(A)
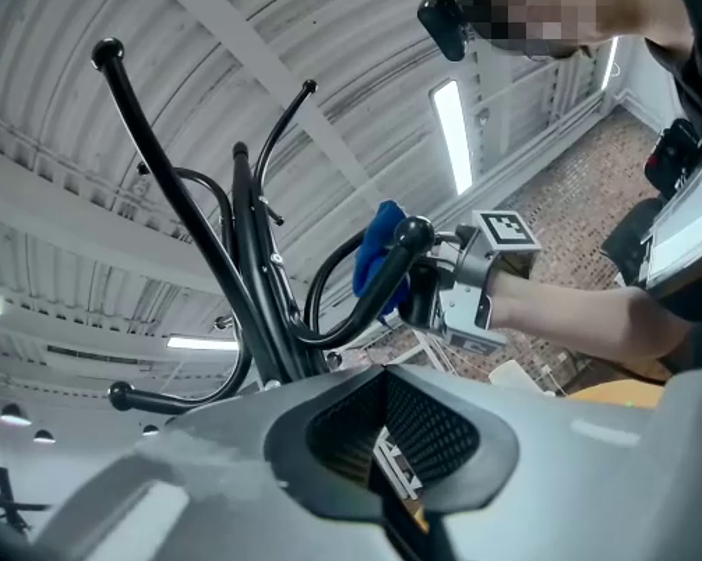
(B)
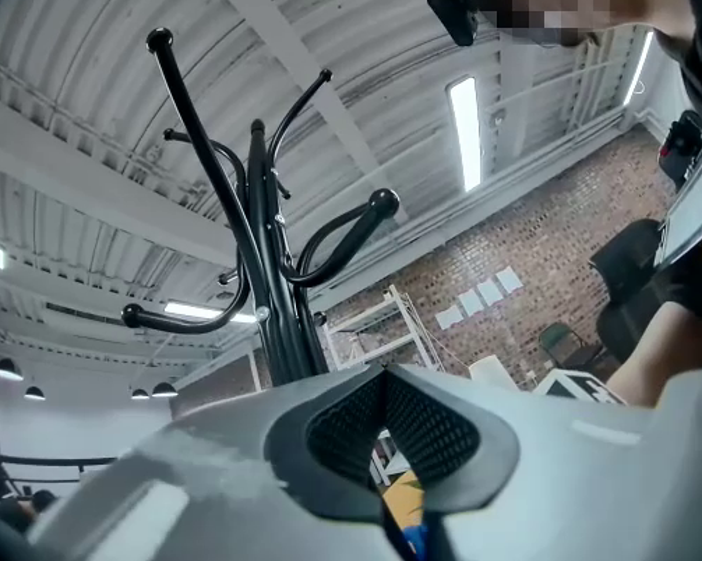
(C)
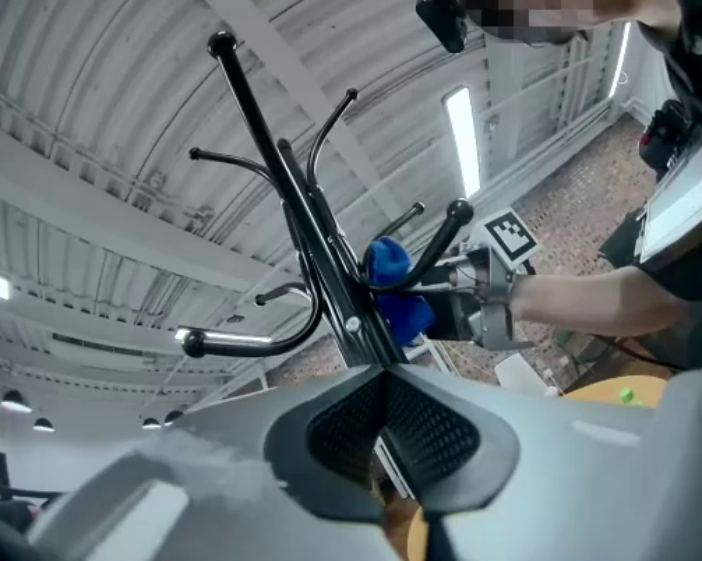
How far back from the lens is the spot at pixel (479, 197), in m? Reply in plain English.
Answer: Close to 2.35 m.
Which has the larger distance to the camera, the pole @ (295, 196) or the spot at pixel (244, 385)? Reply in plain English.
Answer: Farther: the spot at pixel (244, 385)
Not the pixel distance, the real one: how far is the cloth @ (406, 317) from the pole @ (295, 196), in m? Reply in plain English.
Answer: Around 0.16 m.
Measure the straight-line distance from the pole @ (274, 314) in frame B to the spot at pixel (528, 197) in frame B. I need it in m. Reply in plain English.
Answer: Roughly 3.55 m.
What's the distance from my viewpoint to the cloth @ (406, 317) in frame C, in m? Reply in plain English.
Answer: 0.21 m, roughly.
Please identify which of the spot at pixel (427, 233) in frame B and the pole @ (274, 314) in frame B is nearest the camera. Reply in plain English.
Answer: The pole @ (274, 314) in frame B, by the look of it.
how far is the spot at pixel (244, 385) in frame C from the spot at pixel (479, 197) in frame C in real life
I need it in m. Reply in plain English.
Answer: Just about 5.36 m.
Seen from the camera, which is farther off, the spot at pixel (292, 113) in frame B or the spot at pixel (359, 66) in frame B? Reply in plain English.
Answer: The spot at pixel (359, 66) in frame B is further.
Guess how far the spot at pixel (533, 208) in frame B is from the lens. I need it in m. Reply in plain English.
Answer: It's roughly 2.20 m from the lens.
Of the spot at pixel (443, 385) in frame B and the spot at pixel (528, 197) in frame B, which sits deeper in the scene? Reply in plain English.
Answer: The spot at pixel (528, 197) in frame B, by depth.
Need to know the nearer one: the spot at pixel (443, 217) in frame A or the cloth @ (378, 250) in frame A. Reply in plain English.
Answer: Closer: the cloth @ (378, 250) in frame A
